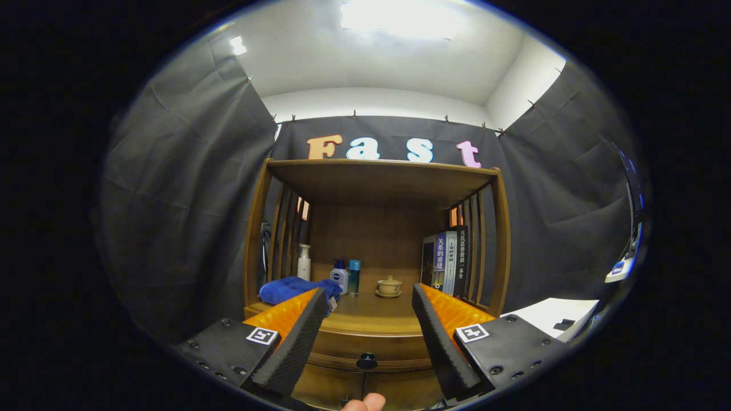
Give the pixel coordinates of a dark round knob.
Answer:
[366, 361]

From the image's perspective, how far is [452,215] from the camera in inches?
26.88

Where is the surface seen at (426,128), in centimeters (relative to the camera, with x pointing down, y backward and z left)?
(-88.3, -149.4, -51.4)

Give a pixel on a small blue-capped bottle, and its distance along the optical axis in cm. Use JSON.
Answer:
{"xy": [340, 277], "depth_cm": 59.6}

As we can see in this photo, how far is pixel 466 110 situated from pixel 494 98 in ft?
1.692

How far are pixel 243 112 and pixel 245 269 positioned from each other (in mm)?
1300

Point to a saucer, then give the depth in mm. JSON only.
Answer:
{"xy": [389, 295], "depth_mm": 565}

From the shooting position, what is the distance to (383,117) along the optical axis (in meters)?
1.551

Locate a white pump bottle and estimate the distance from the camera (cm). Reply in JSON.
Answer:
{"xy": [304, 261], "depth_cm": 59.8}

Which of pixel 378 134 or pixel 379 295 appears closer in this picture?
pixel 379 295

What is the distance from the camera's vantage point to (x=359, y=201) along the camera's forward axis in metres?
0.690

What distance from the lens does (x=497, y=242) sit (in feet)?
1.171

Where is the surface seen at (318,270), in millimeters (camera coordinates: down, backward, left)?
(264, -693, 205)

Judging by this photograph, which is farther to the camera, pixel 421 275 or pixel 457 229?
pixel 421 275

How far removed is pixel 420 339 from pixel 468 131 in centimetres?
189.5

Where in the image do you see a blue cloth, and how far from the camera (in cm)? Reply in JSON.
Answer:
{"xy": [288, 288], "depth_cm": 38.8}

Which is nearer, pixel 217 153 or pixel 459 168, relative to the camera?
pixel 459 168

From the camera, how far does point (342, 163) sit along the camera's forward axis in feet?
1.322

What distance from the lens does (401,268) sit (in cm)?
67.9

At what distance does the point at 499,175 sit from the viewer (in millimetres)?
383

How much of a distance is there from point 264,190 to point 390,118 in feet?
5.114

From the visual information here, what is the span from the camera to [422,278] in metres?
0.612
